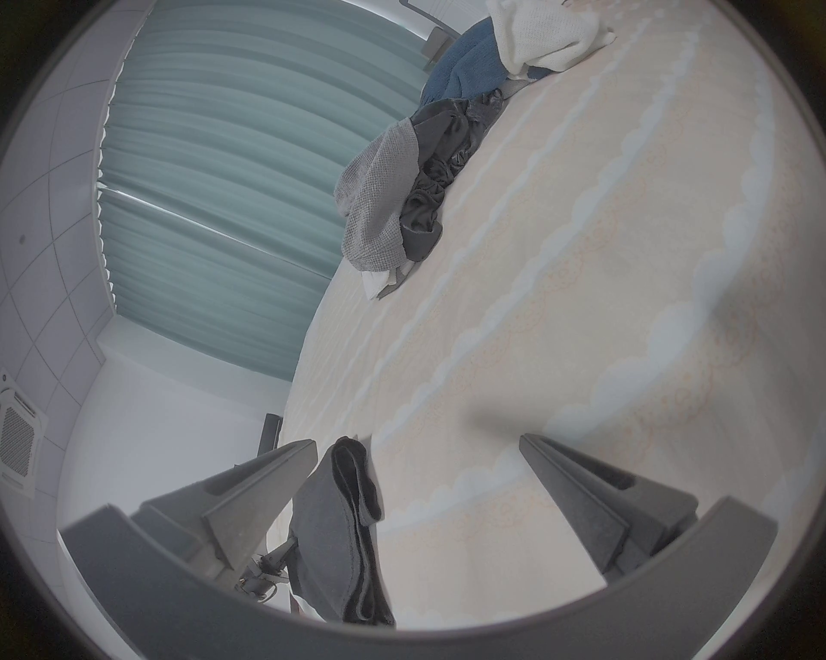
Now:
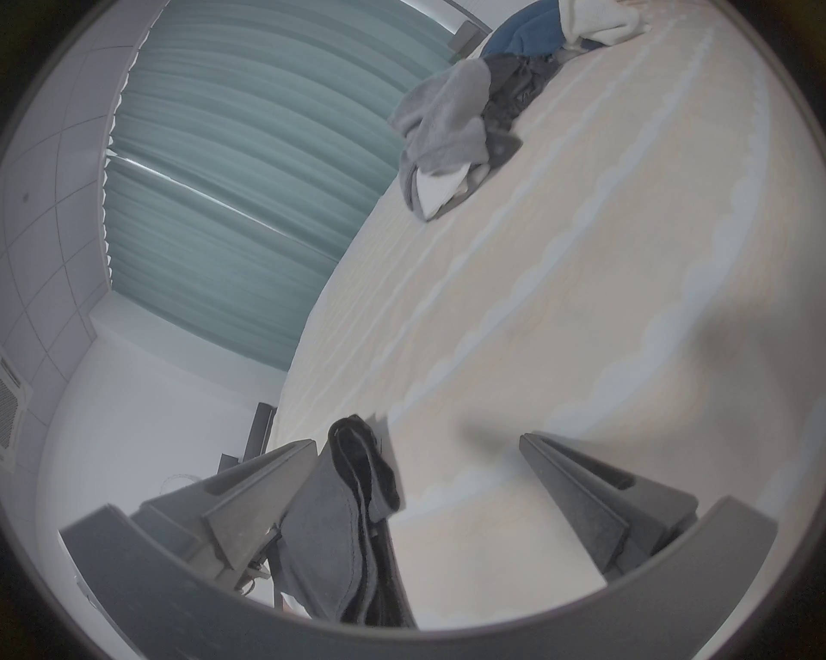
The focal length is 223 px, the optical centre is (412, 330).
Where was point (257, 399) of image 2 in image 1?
[264, 411]
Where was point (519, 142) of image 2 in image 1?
[439, 232]
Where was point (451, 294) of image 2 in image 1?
[372, 394]
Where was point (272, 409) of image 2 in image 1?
[280, 419]
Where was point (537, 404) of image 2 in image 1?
[389, 501]
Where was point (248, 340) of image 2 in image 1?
[252, 355]
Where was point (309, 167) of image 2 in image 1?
[295, 191]
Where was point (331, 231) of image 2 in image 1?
[323, 251]
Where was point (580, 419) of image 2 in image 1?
[400, 520]
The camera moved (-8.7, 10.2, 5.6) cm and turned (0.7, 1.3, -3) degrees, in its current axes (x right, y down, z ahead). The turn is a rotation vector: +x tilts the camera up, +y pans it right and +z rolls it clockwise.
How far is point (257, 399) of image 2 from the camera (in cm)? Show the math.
Same point in image 1: (264, 411)
Lens distortion: too large to triangulate
Estimated depth ≈ 204.0 cm
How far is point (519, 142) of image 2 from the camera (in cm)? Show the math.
Same point in image 1: (439, 232)
Lens distortion: too large to triangulate
Estimated depth ≈ 18.2 cm
